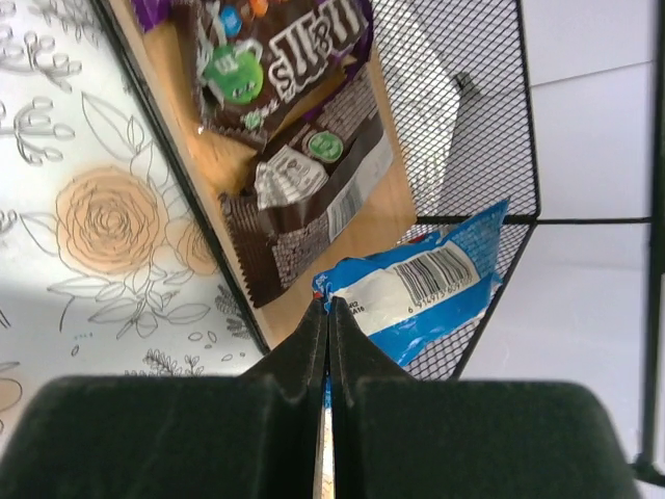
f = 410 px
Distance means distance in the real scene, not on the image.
Point (250, 131) and point (77, 242) sit about 7 centimeters from each other.
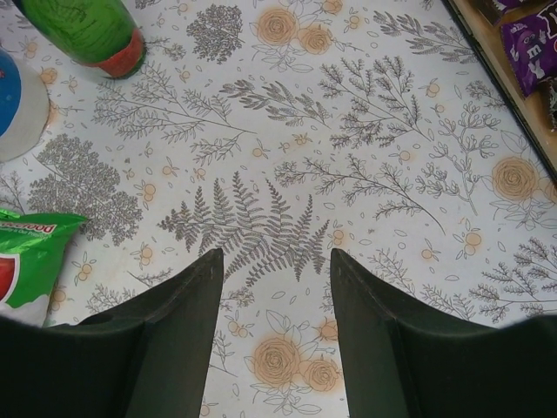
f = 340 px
Point (271, 137) and point (244, 285) sit about 14 centimeters from each other.
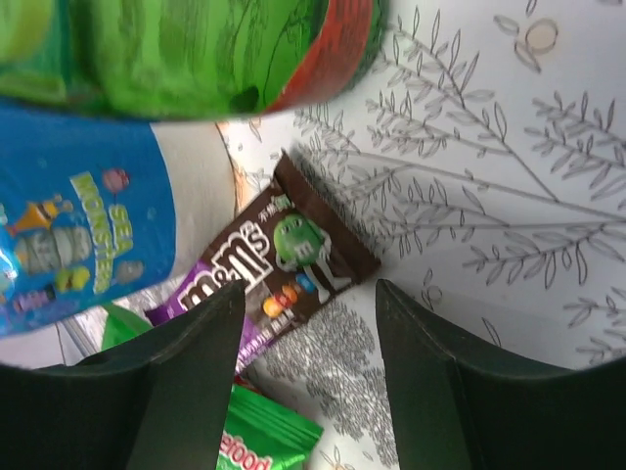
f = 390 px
Point (249, 208) and point (343, 352) sit about 8 centimeters from each other.
